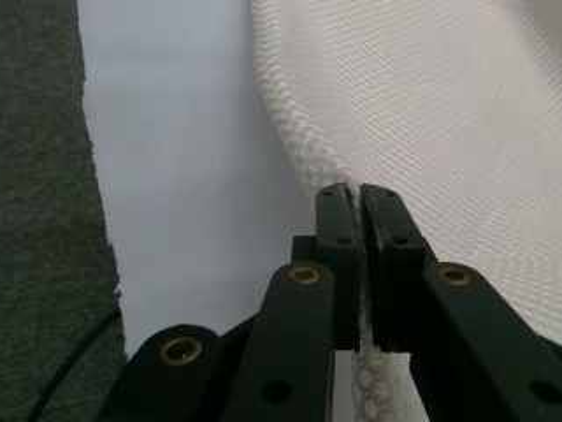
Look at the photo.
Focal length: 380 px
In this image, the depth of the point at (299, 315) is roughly 63 millimetres.
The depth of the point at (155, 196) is 144 millimetres.
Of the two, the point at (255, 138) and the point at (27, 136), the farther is the point at (27, 136).
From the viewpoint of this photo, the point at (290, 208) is 155 millimetres away.
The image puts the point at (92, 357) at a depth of 735 millimetres.
